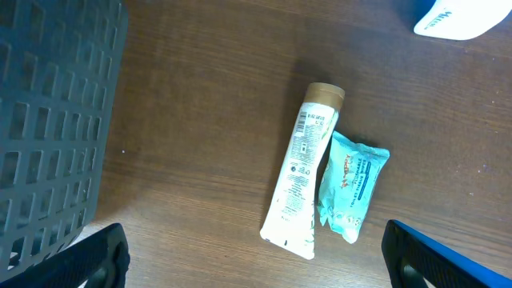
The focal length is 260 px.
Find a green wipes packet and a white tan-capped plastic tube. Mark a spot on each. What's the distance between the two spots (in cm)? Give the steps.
Green wipes packet: at (358, 160), depth: about 32.0 cm
White tan-capped plastic tube: at (289, 225), depth: about 32.4 cm
Gap across the image: about 11.7 cm
Depth gap = 32.4 - 32.0 = 0.4 cm
Total distance = sqrt(gap across the image^2 + depth gap^2) = sqrt(11.7^2 + 0.4^2) = 11.7 cm
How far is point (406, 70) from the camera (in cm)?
36.2
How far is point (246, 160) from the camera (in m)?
0.36
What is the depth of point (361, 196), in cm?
31.6
